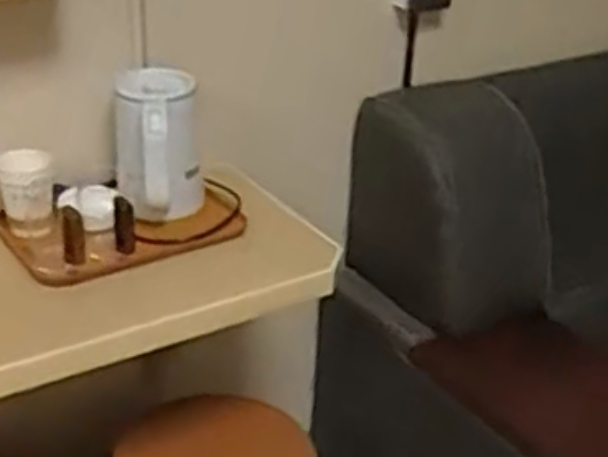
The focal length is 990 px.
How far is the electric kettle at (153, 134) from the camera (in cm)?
132.6
